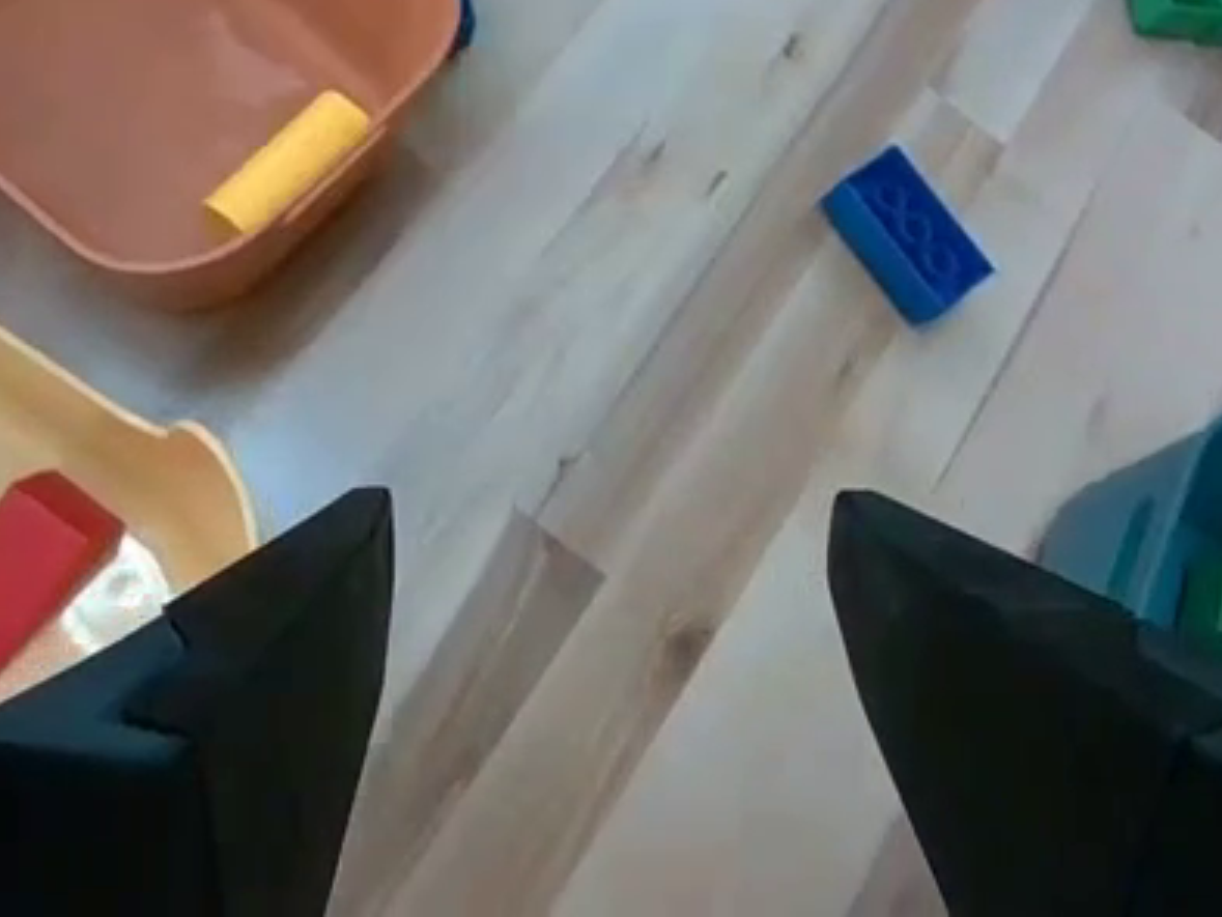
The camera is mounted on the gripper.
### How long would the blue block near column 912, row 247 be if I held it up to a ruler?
0.065 m

